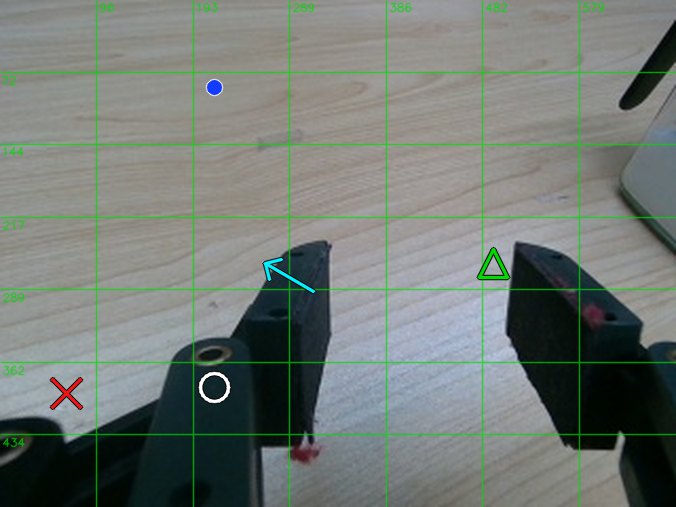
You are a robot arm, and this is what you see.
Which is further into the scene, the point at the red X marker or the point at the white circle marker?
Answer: point at the red X marker
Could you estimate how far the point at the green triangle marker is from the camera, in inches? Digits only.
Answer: 6.6
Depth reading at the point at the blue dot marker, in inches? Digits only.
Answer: 9.3
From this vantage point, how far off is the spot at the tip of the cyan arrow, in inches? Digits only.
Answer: 6.3
